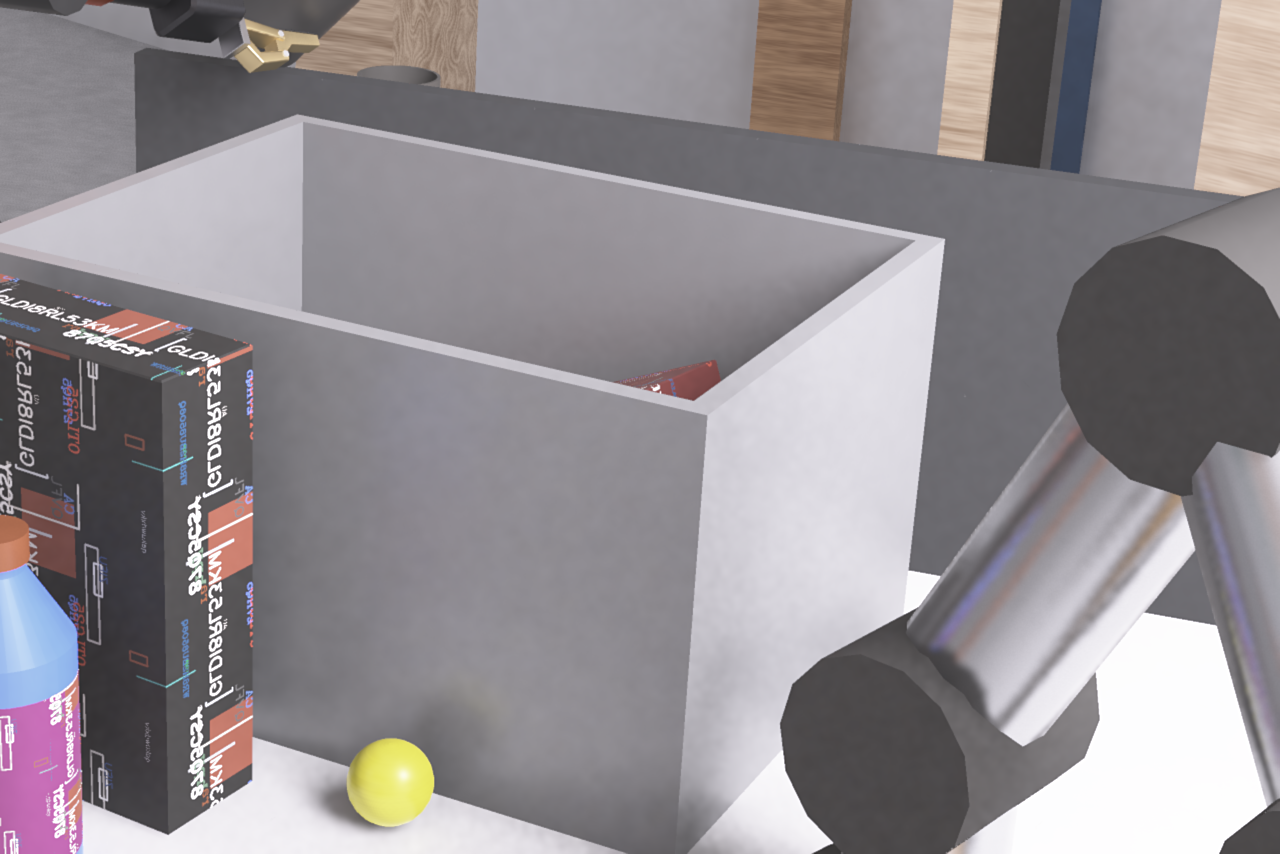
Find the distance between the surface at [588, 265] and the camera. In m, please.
The estimated depth of the surface at [588, 265] from the camera is 1.36 m.
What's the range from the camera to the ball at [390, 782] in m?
The depth of the ball at [390, 782] is 1.10 m.
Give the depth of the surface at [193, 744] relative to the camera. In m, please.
From where the picture was taken, the surface at [193, 744] is about 1.10 m away.
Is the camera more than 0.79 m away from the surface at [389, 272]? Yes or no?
Yes
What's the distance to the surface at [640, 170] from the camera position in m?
The depth of the surface at [640, 170] is 1.75 m.
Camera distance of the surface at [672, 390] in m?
The range from the camera to the surface at [672, 390] is 1.24 m.
